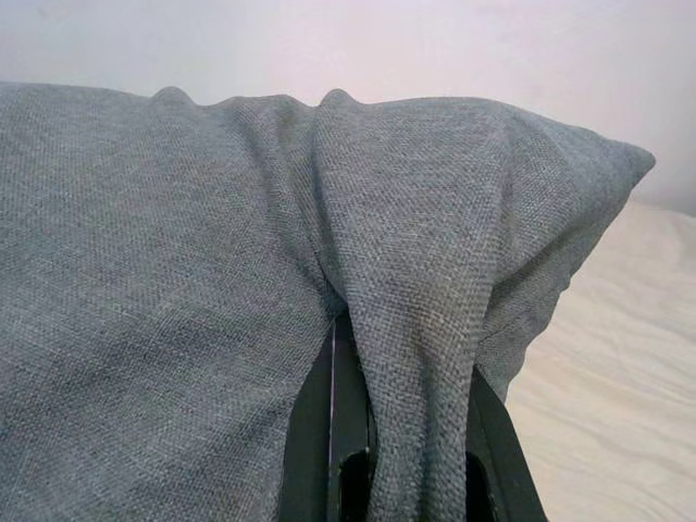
Report the point-to-point distance between the point at column 498, row 266 and the point located at column 162, row 238. (in meters) Number only.
0.079
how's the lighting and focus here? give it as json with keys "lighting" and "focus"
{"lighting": "soft and fairly even, with no harsh shadows", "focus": "the fabric weave in front is fairly clear, the background is softer"}
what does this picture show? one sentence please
it shows a black gripper holding up a gathered piece of grey fabric in front of a pale wall and a cream, wrinkled surface.
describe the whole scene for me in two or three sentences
a black gripper is pinching a piece of grey woven fabric, which bunches into folds between its jaws and fills most of the view. behind it there's a plain pale wall, and on the right is a wrinkled cream-coloured surface that looks like cloth.
